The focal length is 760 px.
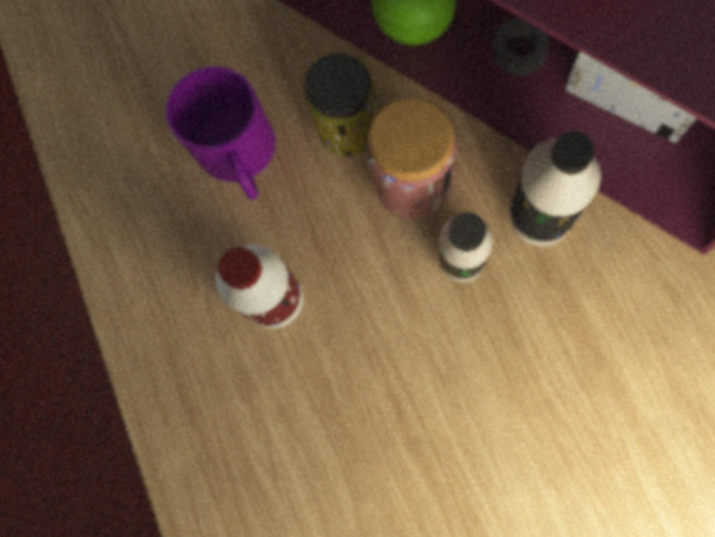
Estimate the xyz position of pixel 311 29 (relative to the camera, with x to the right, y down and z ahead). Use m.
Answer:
(-0.046, -0.239, 0.757)

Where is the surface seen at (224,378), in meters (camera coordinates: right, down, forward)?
(-0.115, 0.096, 0.689)

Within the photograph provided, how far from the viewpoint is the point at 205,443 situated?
26.72 inches

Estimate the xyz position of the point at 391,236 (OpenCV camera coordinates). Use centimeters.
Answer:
(3.2, -3.0, 70.4)

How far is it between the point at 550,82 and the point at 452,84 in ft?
0.317

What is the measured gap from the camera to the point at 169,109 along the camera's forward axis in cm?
66.0

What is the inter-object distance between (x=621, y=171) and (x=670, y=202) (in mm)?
54

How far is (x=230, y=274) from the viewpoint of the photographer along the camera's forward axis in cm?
57.0

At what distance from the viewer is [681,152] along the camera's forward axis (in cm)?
69.1

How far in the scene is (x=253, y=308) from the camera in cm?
60.2

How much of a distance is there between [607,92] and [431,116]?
0.192 metres

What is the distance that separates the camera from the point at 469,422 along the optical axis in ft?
2.171

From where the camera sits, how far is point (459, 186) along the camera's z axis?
0.708m

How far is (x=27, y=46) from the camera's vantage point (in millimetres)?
778

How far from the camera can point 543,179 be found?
1.855ft
